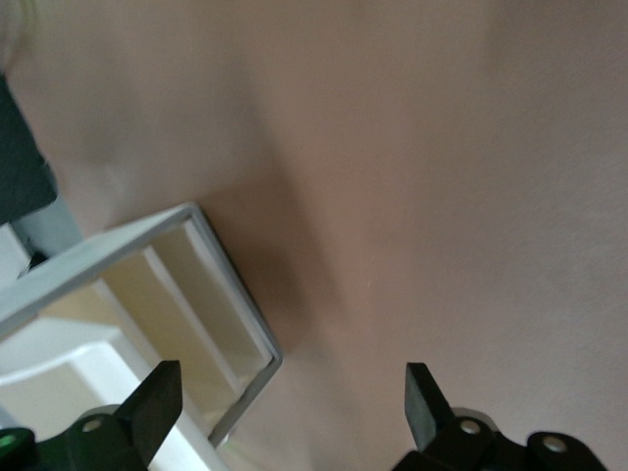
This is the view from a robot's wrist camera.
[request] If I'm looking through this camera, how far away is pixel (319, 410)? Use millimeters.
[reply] about 624 millimeters
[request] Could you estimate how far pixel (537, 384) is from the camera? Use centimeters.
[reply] about 35.6 centimeters
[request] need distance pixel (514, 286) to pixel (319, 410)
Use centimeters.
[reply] about 42.4 centimeters
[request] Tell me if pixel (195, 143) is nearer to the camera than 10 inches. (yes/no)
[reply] no
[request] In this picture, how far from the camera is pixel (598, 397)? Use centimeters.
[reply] about 32.7 centimeters
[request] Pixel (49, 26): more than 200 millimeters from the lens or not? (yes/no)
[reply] yes
